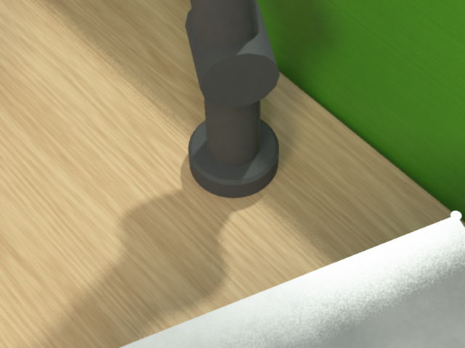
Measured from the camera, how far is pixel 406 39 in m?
0.98

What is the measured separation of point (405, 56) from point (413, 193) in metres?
0.18

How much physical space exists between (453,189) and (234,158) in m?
0.25

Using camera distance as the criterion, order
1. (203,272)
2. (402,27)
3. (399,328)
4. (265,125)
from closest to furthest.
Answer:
(399,328)
(402,27)
(203,272)
(265,125)

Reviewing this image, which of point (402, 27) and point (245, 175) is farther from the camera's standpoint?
point (245, 175)

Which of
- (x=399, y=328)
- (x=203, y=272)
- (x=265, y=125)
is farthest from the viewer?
(x=265, y=125)

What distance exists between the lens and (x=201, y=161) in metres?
1.09

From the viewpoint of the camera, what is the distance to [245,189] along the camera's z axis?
3.555 ft

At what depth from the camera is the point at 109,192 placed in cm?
110.6

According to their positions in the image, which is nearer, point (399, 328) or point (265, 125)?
point (399, 328)

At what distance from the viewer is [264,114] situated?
1.17 m

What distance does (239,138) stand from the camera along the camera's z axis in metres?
1.04

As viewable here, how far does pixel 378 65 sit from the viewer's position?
41.18 inches

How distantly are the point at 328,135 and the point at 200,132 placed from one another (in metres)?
0.16

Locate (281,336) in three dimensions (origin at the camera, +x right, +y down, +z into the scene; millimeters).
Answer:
(40, 134, 779)

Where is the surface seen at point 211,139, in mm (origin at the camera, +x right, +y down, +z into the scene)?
(-24, -39, 1058)

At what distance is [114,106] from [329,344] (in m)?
0.52

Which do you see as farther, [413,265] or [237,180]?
[237,180]

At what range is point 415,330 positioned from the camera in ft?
2.56

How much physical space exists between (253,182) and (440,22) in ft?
0.94

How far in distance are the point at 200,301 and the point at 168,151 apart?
0.21 m

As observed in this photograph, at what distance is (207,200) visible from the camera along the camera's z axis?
3.603ft

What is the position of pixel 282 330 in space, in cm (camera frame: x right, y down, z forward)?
(4.2, 13.0, 78.1)
